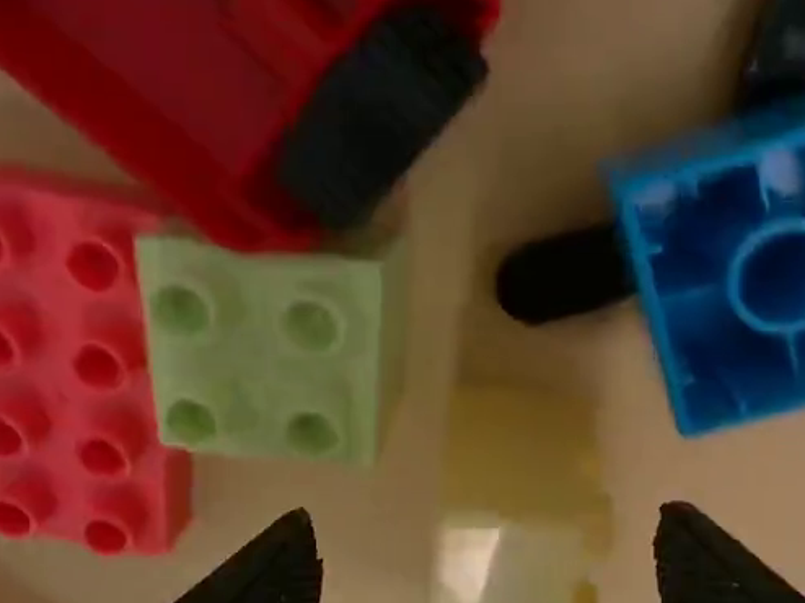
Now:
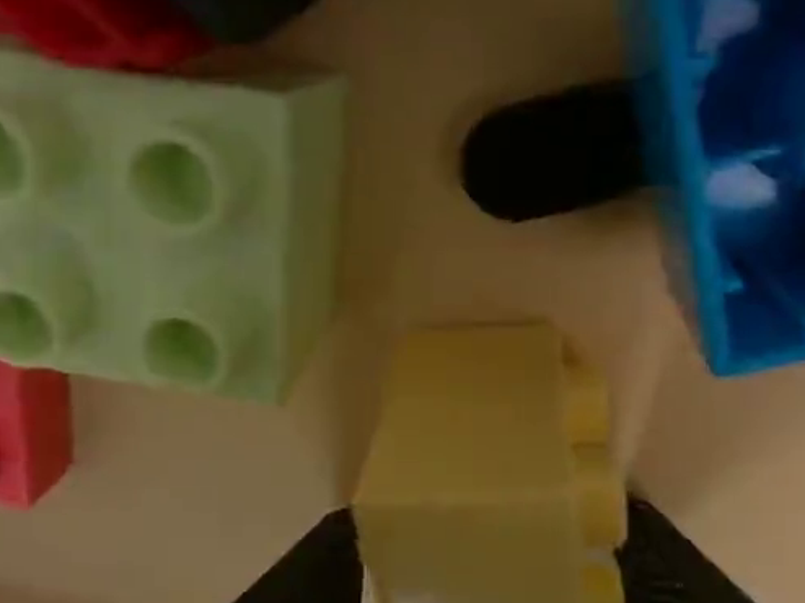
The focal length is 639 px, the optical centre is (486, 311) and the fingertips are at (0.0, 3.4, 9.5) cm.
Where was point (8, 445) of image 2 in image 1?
[154, 506]
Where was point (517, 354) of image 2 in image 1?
[541, 417]
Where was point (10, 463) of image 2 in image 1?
[155, 519]
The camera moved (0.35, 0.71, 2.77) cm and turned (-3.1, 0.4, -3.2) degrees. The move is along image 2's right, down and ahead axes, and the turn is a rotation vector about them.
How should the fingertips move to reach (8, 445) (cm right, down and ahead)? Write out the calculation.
In image 1: (154, 506)
Lens distortion: small
Corrected for the turn = (154, 506) rotated by (3.1, -0.4, 3.2) degrees = (144, 451)
Parallax in x = 144 - 8 = 136 px
Pixels from centre = 144 - 486 = -342 px
Depth = (focal length · move right - pixels from centre · move ahead) / parallax = (639 · 0.35 - (-342) · 2.77) / 136 = (223.65 - (-947.34)) / 136 = 1170.99 / 136 = 8.6 cm
Right of the camera = (x - centre x) · depth / focal length = (8 - 486) · 8.6 / 639 = -6.4 cm
Down from the camera = (y - centre y) · depth / focal length = (445 - 311) · 8.6 / 639 = 1.8 cm
Offset = (right, down, depth) - fingertips = (-6.4, 1.8, 8.6) - (0.0, 3.4, 9.5) = (-6.4, -1.6, -0.9) cm
Between the fingers? no
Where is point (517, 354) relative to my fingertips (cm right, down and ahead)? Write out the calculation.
In image 1: (541, 417)
Lens distortion: small
Corrected for the turn = (541, 417) rotated by (3.1, -0.4, 3.2) degrees = (531, 384)
Parallax in y = 384 - 354 = 30 px
Pixels from centre = 384 - 311 = 73 px
Depth = (focal length · move down - pixels from centre · move ahead) / parallax = (639 · 0.71 - 73 · 2.77) / 30 = (453.69 - 202.21) / 30 = 251.48 / 30 = 8.4 cm
Right of the camera = (x - centre x) · depth / focal length = (517 - 486) · 8.4 / 639 = 0.4 cm
Down from the camera = (y - centre y) · depth / focal length = (354 - 311) · 8.4 / 639 = 0.6 cm
Offset = (right, down, depth) - fingertips = (0.4, 0.6, 8.4) - (0.0, 3.4, 9.5) = (0.4, -2.8, -1.1) cm
Between the fingers? no
